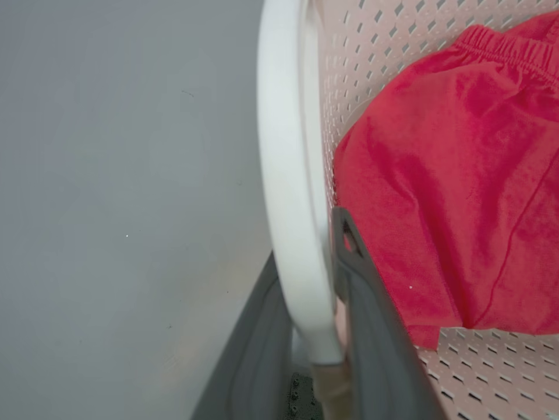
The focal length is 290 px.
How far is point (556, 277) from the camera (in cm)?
14.8
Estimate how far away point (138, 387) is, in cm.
29.4
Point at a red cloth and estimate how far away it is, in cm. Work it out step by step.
Pixel: (508, 165)
Endpoints: (499, 33), (529, 332)
Apparent size = √((529 - 499)² + (332 - 33)²) = 301 px
True size ≈ 17.1 cm
Depth = focal length × true size / apparent size = 290 × 17.1 / 301 = 16.5 cm
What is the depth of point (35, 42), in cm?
37.7
